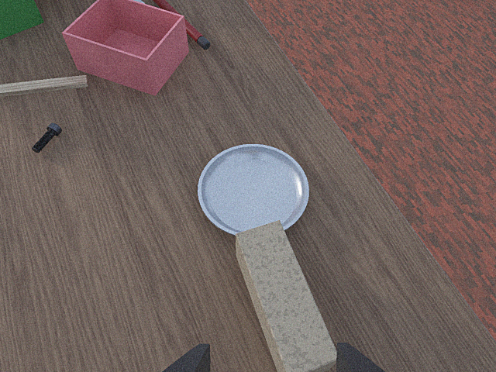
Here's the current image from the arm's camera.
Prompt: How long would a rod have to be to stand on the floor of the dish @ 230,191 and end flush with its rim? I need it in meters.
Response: 0.009

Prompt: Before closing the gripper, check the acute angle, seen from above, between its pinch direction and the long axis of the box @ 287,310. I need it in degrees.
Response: 69

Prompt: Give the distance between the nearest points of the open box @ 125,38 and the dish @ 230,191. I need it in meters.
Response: 0.088

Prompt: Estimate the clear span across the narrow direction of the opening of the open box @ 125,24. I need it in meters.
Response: 0.057

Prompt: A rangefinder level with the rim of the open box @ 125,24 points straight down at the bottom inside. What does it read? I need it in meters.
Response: 0.035

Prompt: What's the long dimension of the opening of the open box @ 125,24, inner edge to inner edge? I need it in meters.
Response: 0.070

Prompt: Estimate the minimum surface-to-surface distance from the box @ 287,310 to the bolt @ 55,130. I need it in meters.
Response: 0.165

